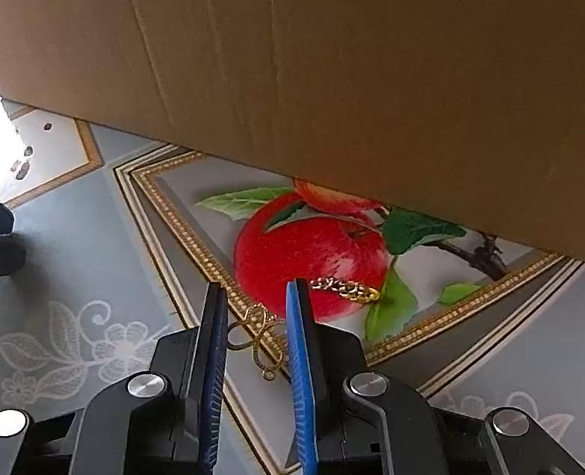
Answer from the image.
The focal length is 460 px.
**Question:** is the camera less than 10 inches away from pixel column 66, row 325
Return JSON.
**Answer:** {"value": true}

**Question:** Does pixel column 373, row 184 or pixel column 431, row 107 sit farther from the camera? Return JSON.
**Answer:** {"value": "pixel column 373, row 184"}

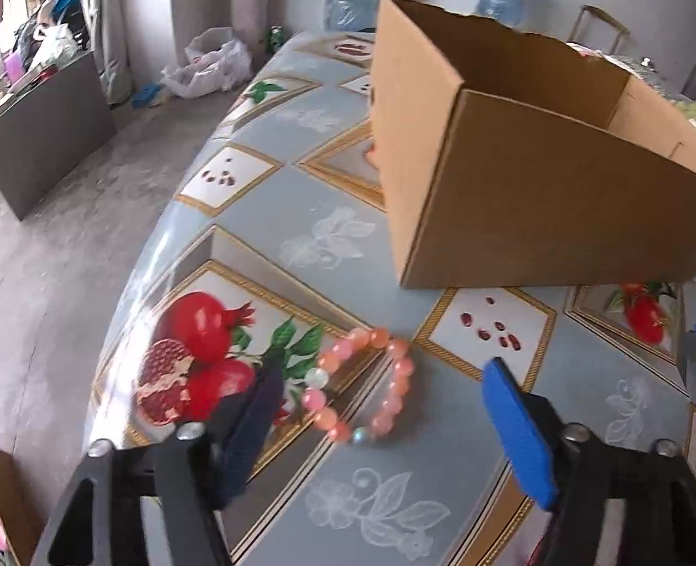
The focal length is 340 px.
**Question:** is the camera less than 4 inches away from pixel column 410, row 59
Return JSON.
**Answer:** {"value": false}

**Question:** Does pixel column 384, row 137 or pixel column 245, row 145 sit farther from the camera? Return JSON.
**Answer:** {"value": "pixel column 245, row 145"}

